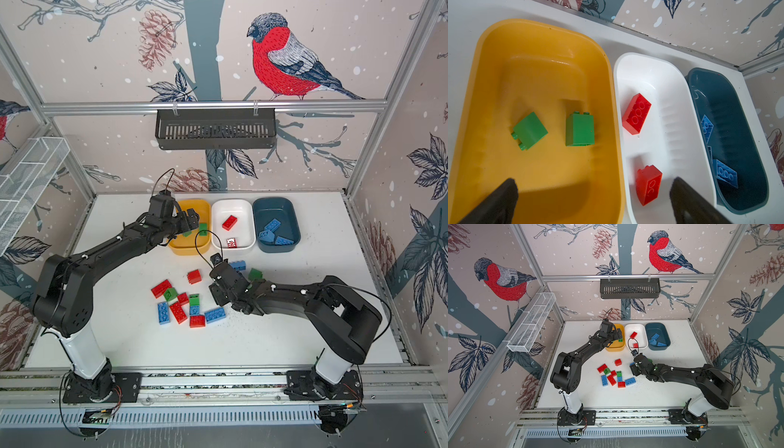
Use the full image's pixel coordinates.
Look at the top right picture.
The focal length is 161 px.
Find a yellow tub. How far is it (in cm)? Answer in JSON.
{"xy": [538, 72], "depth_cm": 25.1}
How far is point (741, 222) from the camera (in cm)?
33.7
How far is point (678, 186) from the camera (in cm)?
8.7
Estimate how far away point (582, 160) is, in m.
0.237
